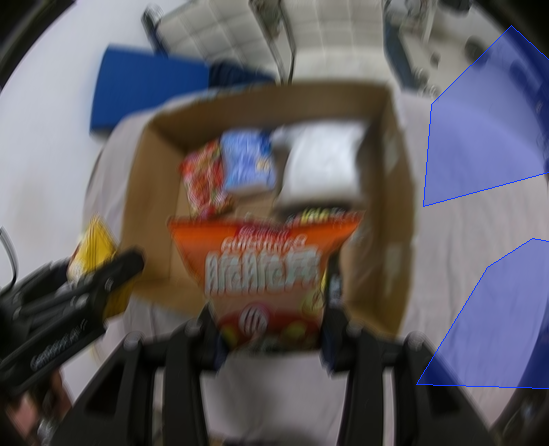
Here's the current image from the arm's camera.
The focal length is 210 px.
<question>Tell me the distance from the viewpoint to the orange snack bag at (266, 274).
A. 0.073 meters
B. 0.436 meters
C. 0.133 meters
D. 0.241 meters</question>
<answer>A.</answer>
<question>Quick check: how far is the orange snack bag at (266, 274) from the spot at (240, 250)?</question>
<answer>0.013 meters</answer>
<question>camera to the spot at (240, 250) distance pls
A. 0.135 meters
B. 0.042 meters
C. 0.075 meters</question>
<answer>C.</answer>
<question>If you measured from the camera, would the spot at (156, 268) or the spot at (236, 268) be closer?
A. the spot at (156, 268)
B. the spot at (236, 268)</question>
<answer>B.</answer>
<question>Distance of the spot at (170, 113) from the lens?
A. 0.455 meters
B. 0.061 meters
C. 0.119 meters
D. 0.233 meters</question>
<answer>D.</answer>
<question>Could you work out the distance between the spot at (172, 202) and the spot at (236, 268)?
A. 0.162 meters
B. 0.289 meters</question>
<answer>B.</answer>
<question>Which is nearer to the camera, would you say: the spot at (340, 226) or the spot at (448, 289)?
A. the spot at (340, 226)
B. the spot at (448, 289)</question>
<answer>A.</answer>
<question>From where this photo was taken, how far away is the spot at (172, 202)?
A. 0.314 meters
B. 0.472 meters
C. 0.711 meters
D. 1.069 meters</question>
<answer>A.</answer>
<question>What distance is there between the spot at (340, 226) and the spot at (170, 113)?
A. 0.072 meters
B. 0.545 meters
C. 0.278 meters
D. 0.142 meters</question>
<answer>C.</answer>
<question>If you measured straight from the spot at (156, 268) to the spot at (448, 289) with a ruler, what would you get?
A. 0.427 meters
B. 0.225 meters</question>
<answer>A.</answer>
